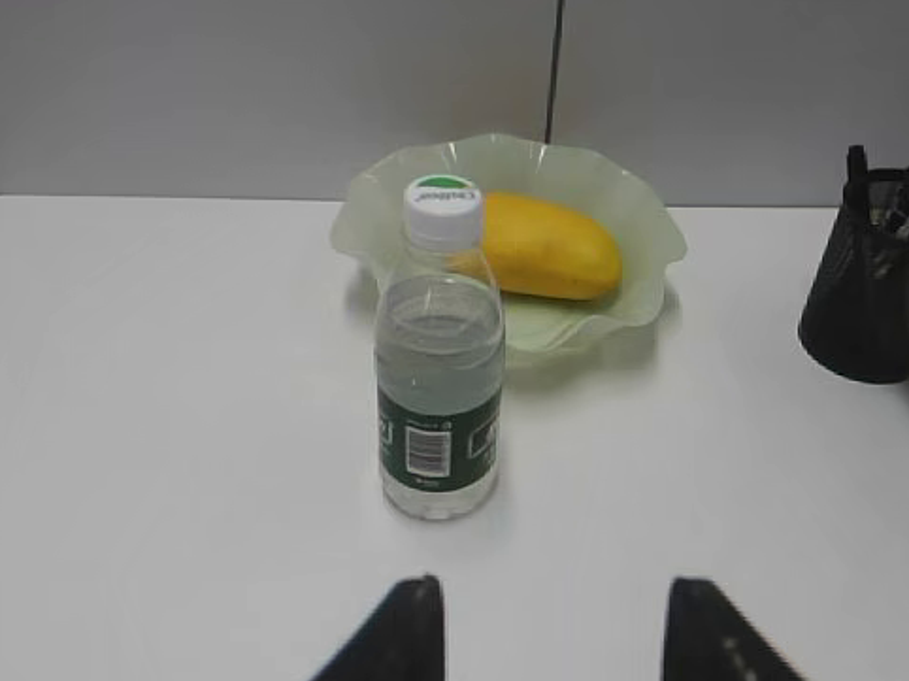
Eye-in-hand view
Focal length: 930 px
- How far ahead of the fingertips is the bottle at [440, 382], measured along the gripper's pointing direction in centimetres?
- Around 27.9 centimeters forward.
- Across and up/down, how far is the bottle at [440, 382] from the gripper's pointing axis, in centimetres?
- Go 4.5 centimeters left and 6.8 centimeters down.
